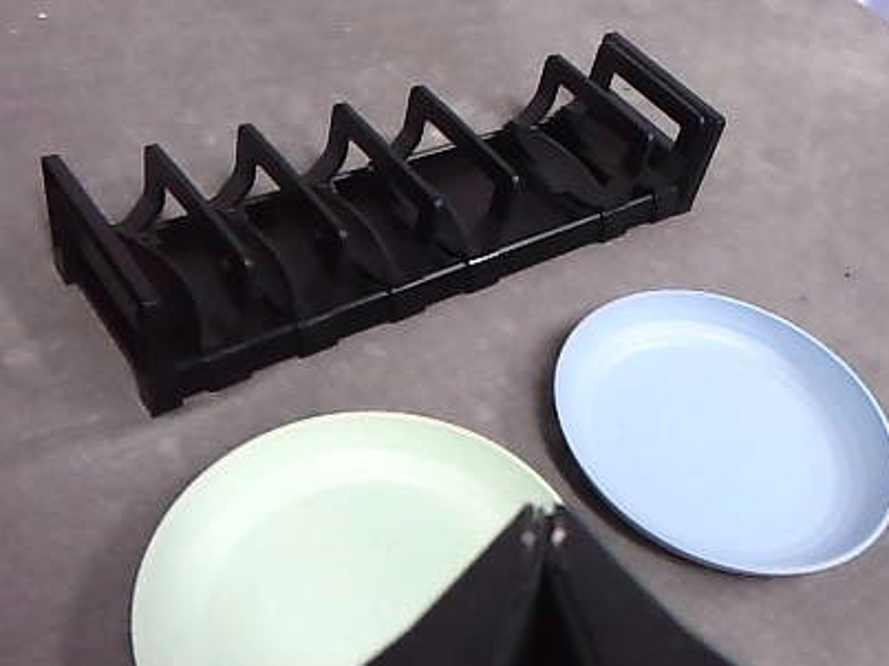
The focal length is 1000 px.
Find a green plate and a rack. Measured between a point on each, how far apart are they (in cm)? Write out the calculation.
Green plate: pixel (329, 532), depth ≈ 47.7 cm
Rack: pixel (245, 281), depth ≈ 49.6 cm
Gap across the image ≈ 12.9 cm
Depth gap = 49.6 - 47.7 = 1.9 cm
Distance = √(gap across the image² + depth gap²) = √(12.9² + 1.9²) = 13.0 cm
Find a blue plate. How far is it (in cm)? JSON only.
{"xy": [726, 433], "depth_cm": 57.8}
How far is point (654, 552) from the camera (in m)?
0.511
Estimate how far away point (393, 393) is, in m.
0.548
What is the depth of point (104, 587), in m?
0.439
